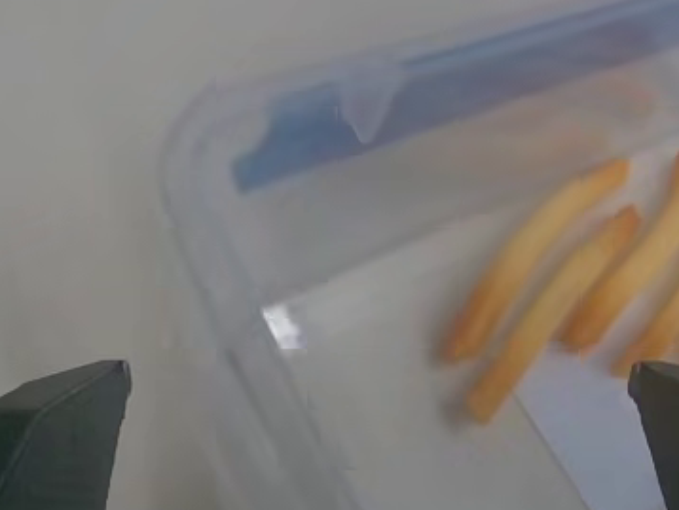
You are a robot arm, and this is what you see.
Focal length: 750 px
Which one's nearer, the spot at 433,495 or the spot at 659,399? Answer: spot at 659,399
Compute the depth of the container at 385,414 in camera coordinates. (Unit: centimetres) No need to be exact. Just the number. Answer: 16
Depth of the spot at 550,499 from the viewer? (Unit: centimetres) No need to be exact. Just the number. Answer: 16
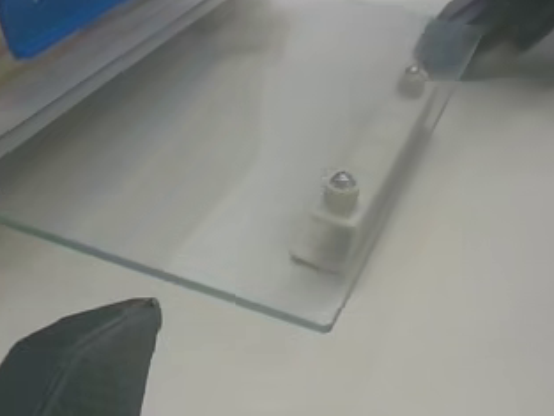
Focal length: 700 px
Which one's nearer, the spot at 245,123 or the door handle at 342,199? Answer: door handle at 342,199
Compute the depth of the spot at 452,128 in camera coordinates. (Unit: centimetres) No need to be exact. Just the number. Answer: 33
Depth of the spot at 289,294 from the viewer? (Unit: centimetres) No need to be exact. Just the number. Answer: 24
